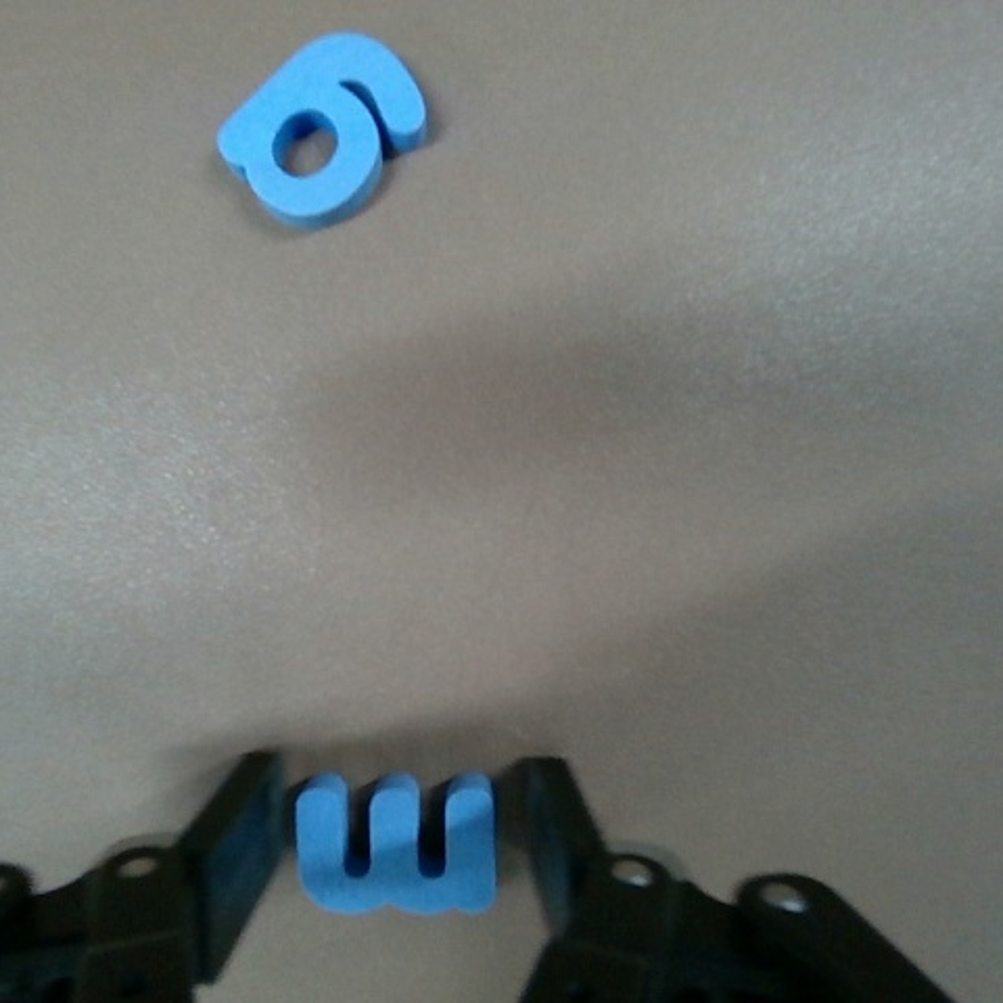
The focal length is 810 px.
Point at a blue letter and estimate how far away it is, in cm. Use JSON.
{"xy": [345, 84], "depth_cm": 13.7}
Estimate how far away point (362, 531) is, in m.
0.150
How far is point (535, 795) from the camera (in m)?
0.147
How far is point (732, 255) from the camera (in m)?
0.145
